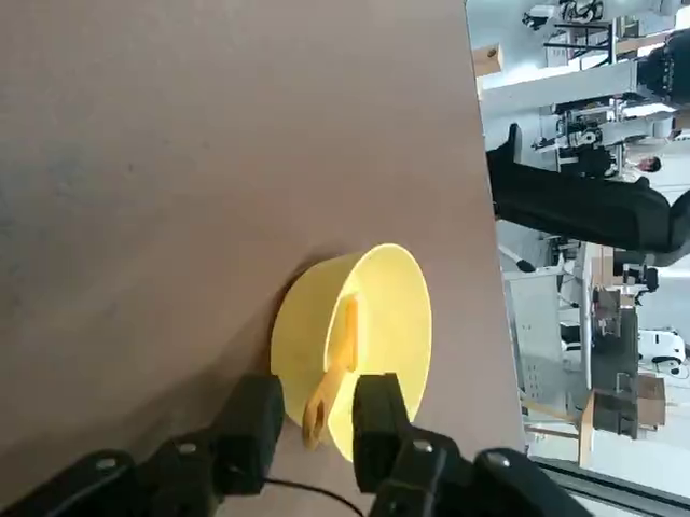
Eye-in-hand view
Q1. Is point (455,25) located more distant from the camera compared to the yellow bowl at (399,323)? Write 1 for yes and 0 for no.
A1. 1

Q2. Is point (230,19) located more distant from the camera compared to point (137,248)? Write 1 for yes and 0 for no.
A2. 1

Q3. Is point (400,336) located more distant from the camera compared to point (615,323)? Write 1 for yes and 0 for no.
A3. 0

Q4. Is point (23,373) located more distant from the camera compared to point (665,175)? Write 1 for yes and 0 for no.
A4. 0

